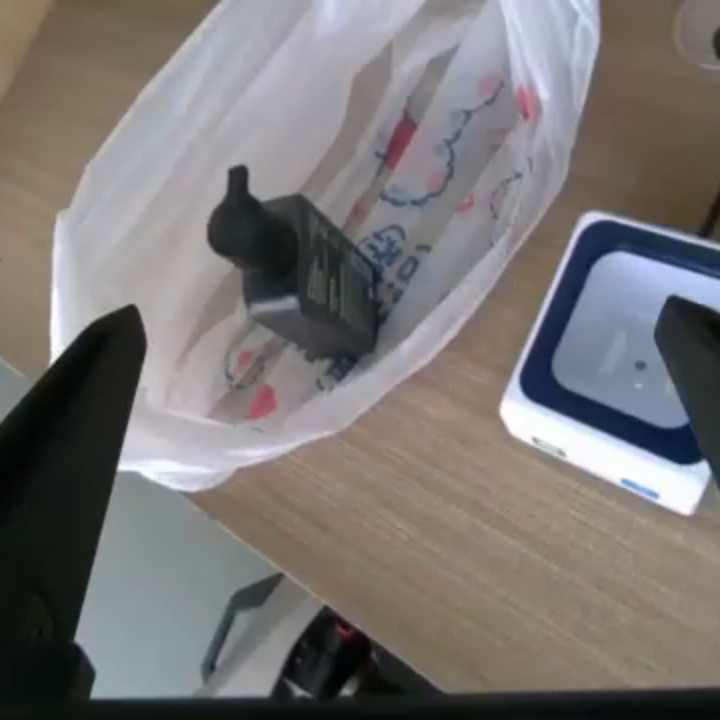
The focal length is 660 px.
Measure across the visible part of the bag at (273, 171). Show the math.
Real size: about 20.5 cm
Edge pixels: (154, 80), (467, 318)
Size in pixels = sqrt((467 - 154)^2 + (318 - 80)^2) = 393 px
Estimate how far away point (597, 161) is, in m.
0.377
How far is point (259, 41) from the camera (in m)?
0.360
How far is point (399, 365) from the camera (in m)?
0.341
